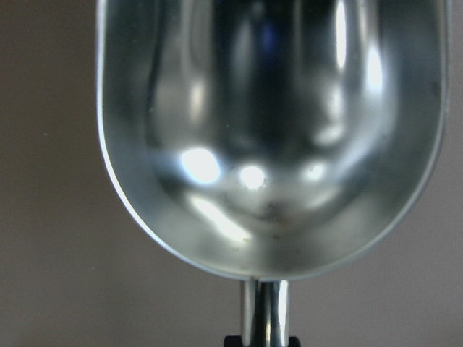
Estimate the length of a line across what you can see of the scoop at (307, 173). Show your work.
Real span ≈ 12.0 cm
Edges: (109, 173), (429, 173)
Apparent span = 429 − 109 = 320 px
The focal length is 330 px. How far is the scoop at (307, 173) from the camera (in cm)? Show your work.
Distance = focal length × real span ÷ apparent span = 330 × 12.0 ÷ 320 = 12.4 cm
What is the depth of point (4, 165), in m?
0.171
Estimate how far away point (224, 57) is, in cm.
13.0
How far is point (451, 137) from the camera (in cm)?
16.7
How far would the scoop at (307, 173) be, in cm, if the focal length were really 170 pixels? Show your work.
Distance = focal length × real span ÷ apparent span = 170 × 12.0 ÷ 320 = 6.4 cm
